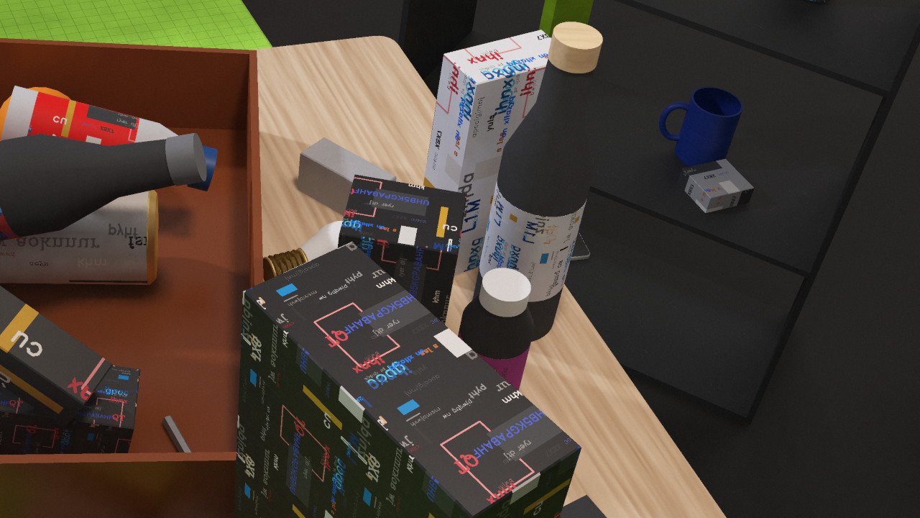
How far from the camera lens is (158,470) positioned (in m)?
0.677

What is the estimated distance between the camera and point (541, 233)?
818mm

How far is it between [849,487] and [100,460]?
58.26 inches

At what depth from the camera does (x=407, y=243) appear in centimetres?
75.8

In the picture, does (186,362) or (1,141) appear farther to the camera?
(186,362)

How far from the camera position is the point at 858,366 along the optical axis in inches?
83.06

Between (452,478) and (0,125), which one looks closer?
(452,478)

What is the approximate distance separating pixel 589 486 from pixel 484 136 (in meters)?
0.239

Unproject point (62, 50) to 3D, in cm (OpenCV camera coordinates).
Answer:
(-29.7, -15.5, 94.7)

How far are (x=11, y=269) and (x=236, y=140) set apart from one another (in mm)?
239

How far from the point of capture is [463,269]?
36.55 inches

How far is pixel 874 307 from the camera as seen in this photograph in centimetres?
223.0

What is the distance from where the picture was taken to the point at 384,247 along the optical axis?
29.91 inches

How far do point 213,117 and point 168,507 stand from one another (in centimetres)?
39.5

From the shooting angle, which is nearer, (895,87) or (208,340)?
(208,340)

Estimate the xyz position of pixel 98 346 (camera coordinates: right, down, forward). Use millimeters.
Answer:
(-234, 57, 823)

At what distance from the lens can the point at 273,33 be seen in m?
2.610
